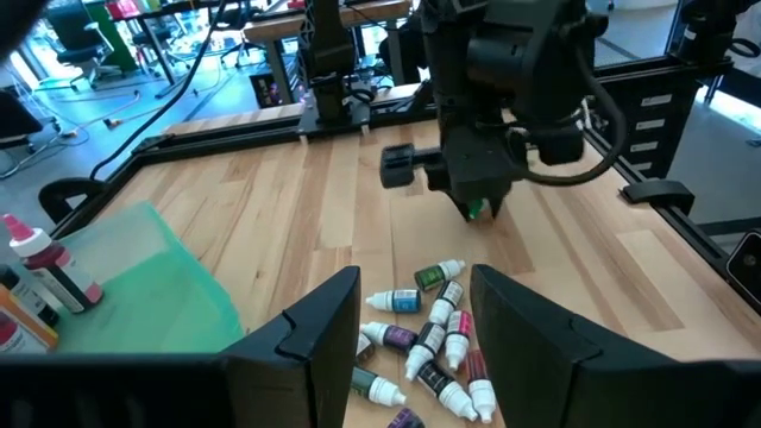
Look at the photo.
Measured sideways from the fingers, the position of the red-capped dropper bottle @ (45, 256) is 336 millimetres left.
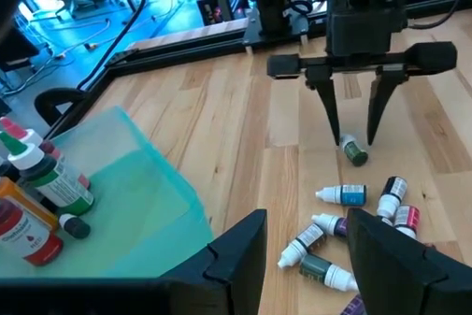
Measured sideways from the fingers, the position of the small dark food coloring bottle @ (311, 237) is 15 millimetres right.
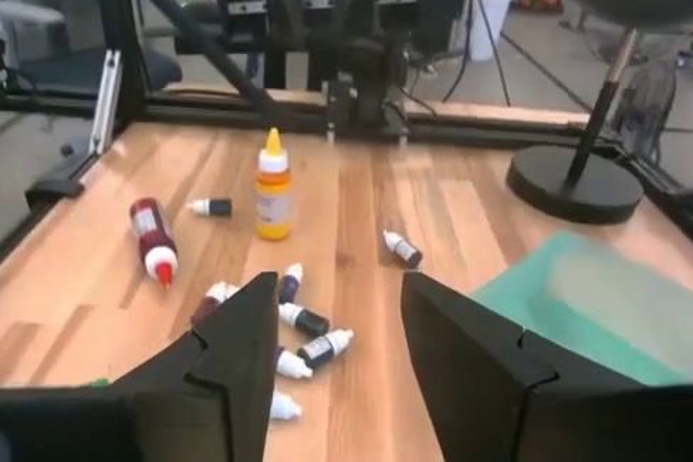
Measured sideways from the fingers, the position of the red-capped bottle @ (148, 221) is 155 millimetres left.
